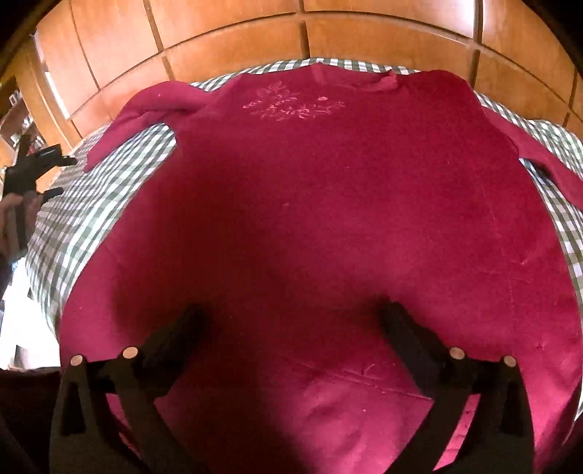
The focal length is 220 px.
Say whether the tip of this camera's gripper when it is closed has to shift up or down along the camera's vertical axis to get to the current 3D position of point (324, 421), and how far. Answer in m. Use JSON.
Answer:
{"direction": "down", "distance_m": 0.048}

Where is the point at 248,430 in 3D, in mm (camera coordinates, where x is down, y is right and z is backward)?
(93, -21, -86)

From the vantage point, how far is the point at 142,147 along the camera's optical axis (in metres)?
0.321

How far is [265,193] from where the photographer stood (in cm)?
16.1

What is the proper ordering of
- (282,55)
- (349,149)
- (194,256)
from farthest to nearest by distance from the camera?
(282,55), (349,149), (194,256)

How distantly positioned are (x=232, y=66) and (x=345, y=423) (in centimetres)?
65.0

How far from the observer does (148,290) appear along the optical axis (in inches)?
5.25

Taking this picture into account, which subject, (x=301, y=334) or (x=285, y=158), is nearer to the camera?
(x=301, y=334)

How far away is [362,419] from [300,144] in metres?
0.205

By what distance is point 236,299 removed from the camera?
0.408ft

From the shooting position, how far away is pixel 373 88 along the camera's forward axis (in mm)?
223

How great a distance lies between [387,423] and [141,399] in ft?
0.355

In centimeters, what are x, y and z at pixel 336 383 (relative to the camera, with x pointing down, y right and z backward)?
(6.7, 2.3, -9.6)

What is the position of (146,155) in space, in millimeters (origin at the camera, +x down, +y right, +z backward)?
(-152, -236, -295)

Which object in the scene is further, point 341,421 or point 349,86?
point 349,86

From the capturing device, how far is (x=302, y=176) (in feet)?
0.541

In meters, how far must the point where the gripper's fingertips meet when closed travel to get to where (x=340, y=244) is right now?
0.049

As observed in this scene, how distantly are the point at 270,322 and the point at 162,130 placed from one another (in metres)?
0.415

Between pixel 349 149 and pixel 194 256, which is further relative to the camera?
pixel 349 149

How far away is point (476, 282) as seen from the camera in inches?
4.19

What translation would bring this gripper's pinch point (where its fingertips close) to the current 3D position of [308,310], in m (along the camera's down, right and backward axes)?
(-0.003, 0.008, 0.012)

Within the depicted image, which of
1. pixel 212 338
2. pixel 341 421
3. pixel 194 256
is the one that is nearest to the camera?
pixel 341 421

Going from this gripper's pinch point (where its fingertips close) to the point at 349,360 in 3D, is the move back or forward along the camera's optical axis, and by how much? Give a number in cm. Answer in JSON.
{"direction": "back", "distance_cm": 2.8}

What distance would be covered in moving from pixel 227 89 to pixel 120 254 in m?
0.289

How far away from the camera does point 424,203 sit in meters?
0.139

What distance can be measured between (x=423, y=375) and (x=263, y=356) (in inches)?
3.05

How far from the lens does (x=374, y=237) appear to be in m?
0.132
